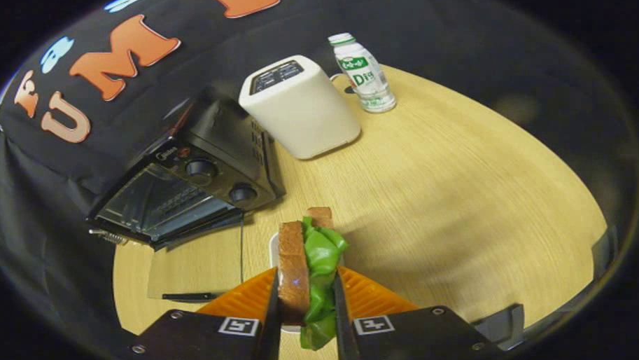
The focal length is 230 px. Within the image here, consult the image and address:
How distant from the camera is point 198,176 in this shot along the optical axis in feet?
0.760

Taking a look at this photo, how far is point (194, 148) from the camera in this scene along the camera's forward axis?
8.33 inches

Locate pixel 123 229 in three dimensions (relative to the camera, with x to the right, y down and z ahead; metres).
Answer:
(-0.429, 0.118, 0.356)

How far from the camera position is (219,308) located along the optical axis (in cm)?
7.8

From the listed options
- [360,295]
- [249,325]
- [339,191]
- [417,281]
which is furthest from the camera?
[339,191]

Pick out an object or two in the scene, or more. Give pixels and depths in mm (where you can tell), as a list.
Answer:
- sandwich (311, 266)
- white dish (274, 248)
- bottle (364, 73): 311 mm
- table (469, 210): 205 mm
- white box (301, 108): 283 mm
- toaster oven (189, 189)

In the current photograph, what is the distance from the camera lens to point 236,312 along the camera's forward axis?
0.078m

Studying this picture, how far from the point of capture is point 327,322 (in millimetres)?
97

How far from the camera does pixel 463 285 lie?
16.4 cm

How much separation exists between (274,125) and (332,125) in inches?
3.12

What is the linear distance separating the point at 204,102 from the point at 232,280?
30.3 centimetres

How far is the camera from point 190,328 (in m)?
0.055

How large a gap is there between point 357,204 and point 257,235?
0.155 metres

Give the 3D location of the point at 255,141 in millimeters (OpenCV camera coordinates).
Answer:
(-102, -71, 355)

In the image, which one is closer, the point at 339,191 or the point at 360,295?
the point at 360,295

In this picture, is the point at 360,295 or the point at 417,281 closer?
the point at 360,295

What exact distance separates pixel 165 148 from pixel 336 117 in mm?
220

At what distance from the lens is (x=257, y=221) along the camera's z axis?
336 millimetres
